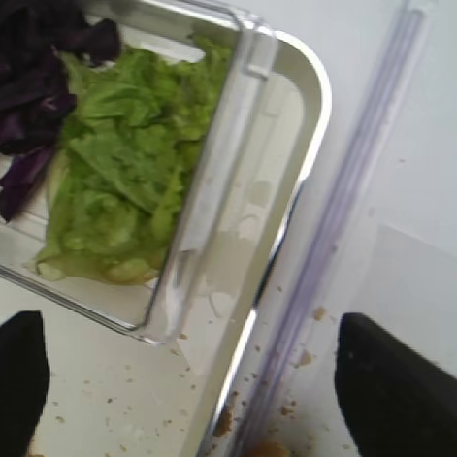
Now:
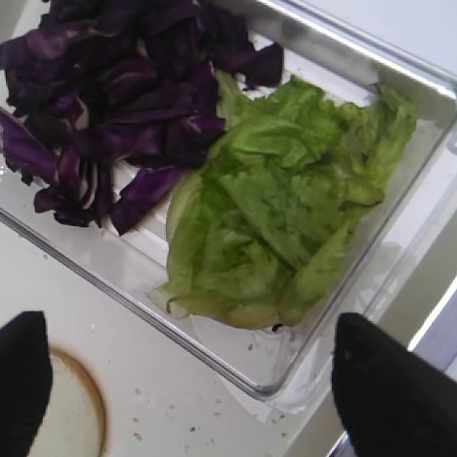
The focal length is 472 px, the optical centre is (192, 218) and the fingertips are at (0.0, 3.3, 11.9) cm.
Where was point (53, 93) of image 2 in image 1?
out of view
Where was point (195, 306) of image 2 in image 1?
[69, 267]
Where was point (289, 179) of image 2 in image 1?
[133, 134]
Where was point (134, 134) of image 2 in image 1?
out of view
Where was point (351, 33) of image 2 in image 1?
out of view
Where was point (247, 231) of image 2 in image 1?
[108, 190]
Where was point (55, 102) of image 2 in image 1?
out of view
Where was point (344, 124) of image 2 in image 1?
[179, 80]
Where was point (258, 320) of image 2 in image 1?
[138, 275]
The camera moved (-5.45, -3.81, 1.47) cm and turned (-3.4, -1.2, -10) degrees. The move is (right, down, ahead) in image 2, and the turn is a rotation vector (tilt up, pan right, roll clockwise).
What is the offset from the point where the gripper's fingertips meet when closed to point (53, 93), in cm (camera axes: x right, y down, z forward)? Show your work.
Same point in image 1: out of view, so can't triangulate
Depth by eye ≈ 22.5 cm
Right of the camera = (x - centre x) * depth / focal length = (53 - 192) * 22.5 / 472 = -6.6 cm
Down from the camera = (y - centre y) * depth / focal length = (93 - 218) * 22.5 / 472 = -6.0 cm
Offset = (right, down, depth) - fingertips = (-6.6, -6.0, 22.5) - (0.0, 3.3, 11.9) = (-6.6, -9.3, 10.6) cm
Between the fingers? no
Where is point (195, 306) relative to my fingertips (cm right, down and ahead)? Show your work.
Same point in image 1: (69, 267)
Lens distortion: small
With the camera's turn undone = (69, 267) rotated by (3.4, 1.2, 10) degrees = (76, 218)
Parallax in x = 76 - 195 = -119 px
Pixels from centre = 76 - 192 = -116 px
Depth = (focal length * move right - pixels from centre * move ahead) / parallax = (472 * (-5.45) - (-116) * 1.47) / (-119) = (-2572.4 - (-170.52)) / (-119) = -2401.88 / (-119) = 20.2 cm
Right of the camera = (x - centre x) * depth / focal length = (195 - 192) * 20.2 / 472 = 0.1 cm
Down from the camera = (y - centre y) * depth / focal length = (306 - 218) * 20.2 / 472 = 3.8 cm
Offset = (right, down, depth) - fingertips = (0.1, 3.8, 20.2) - (0.0, 3.3, 11.9) = (0.1, 0.5, 8.3) cm
Between the fingers? no
